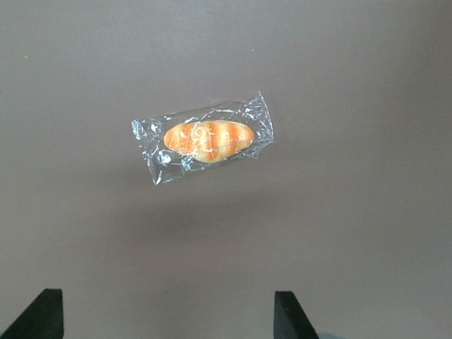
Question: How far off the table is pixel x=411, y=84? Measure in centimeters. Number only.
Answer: 0.0

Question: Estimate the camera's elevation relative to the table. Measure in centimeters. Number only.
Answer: 54.4

